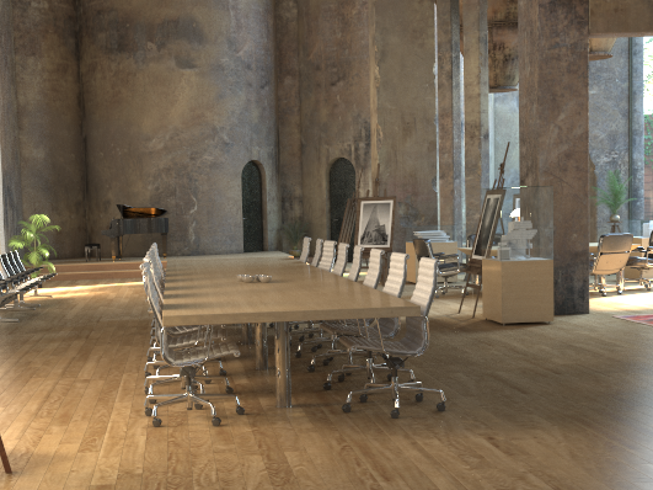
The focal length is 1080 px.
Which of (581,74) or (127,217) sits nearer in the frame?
(581,74)

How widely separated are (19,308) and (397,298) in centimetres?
997

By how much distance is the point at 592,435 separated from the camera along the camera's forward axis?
6.49 metres

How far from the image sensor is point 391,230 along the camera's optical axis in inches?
721

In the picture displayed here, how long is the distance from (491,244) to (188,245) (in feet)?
83.9

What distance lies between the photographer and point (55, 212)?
26264 mm

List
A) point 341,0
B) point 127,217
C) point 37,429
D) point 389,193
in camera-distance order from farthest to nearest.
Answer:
point 341,0 > point 127,217 > point 389,193 > point 37,429

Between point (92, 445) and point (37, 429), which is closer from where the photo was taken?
point (92, 445)

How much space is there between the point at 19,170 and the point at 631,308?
52.9 ft

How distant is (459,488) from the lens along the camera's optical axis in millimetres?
5307

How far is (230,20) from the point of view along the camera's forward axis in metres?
26.3

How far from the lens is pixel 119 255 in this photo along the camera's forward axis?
24.7m

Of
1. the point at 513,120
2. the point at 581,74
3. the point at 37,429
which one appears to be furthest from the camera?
the point at 513,120

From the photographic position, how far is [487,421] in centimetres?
693

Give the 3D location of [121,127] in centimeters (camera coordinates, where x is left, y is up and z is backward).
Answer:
(499, 285, -2614)

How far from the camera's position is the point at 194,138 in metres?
26.0

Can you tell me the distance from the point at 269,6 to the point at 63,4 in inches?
202

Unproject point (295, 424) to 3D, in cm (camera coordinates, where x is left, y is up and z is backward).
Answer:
(20, -116, -695)

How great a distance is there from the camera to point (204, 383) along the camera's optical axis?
8.67m

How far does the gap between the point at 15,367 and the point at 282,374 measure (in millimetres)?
3462

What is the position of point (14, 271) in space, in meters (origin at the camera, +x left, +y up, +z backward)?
(5.07, -0.42, -17.19)

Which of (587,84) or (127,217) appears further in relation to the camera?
(127,217)

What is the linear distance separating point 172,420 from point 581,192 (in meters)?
7.63
